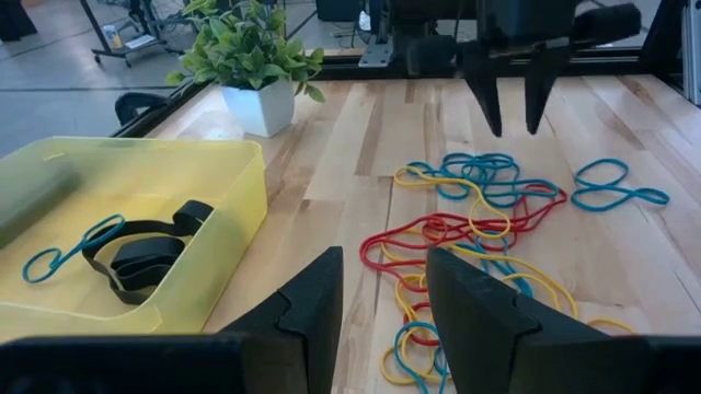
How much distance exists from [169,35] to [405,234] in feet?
13.462

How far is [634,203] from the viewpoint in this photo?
30.7cm

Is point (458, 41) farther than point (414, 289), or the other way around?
point (458, 41)

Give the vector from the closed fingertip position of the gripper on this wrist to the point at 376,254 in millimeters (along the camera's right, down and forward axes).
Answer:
(8, 25, 177)

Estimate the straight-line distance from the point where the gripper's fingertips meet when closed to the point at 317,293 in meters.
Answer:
0.040

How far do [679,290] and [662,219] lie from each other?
7.6 centimetres

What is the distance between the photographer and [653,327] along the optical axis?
0.720ft

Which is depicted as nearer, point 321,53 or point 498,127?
point 498,127

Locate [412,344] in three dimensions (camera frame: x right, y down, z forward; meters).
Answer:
(0.037, 0.091, 0.224)

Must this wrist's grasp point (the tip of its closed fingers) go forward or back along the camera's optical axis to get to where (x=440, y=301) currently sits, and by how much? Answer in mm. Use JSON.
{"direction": "back", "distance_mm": 18}

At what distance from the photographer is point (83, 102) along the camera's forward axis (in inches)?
109.11

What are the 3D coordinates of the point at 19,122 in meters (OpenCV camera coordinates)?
(-2.455, -0.574, 2.578)

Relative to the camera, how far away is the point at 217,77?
39.6 cm

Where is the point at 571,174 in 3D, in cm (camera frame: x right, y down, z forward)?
(21.4, -2.5, 34.7)

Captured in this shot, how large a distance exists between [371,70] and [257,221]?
1.195 ft

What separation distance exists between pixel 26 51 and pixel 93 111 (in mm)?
2190

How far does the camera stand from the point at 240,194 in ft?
0.917

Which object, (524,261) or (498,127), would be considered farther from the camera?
(498,127)

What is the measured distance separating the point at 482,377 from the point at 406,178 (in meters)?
0.300

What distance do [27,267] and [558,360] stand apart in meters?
0.405

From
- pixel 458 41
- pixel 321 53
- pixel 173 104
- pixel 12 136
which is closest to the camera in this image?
pixel 458 41

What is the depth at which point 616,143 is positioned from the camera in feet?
1.249

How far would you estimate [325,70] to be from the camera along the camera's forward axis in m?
0.589

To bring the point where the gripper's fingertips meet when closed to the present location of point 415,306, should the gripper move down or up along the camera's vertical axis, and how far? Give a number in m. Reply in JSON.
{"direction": "down", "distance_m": 0.054}

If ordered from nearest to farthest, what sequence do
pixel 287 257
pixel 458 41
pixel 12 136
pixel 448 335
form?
pixel 448 335
pixel 287 257
pixel 458 41
pixel 12 136

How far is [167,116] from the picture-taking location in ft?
1.751

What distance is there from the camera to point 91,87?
3.023 metres
